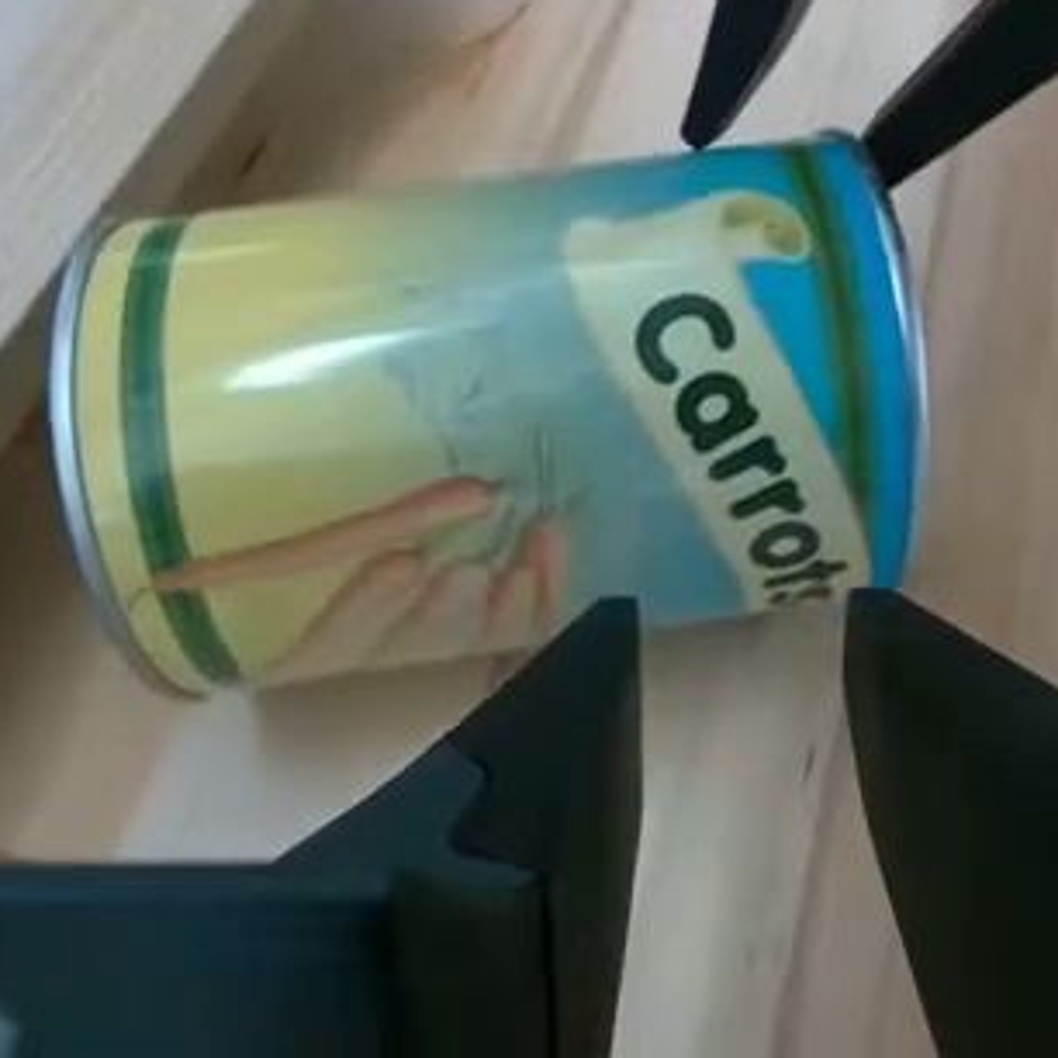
Report the longest visible dimension of the can. In mm, please.
99 mm
What's the can's width in mm?
59 mm
How far does the camera sit from the can in mm?
128 mm
